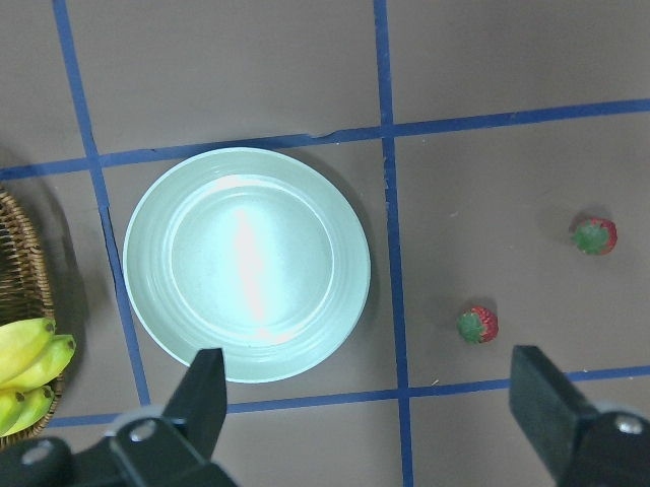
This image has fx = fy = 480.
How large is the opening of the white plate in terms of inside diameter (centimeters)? About 18.8 cm.
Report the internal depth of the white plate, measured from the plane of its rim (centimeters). About 1.8 cm.
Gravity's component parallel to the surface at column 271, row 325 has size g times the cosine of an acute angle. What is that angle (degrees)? About 85°.
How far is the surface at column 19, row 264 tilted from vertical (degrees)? About 72°.
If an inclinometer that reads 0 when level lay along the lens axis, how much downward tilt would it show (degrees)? About 75°.
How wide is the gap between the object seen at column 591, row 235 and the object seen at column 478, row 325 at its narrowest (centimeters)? About 8.7 cm.
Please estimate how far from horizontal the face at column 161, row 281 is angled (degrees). About 22°.
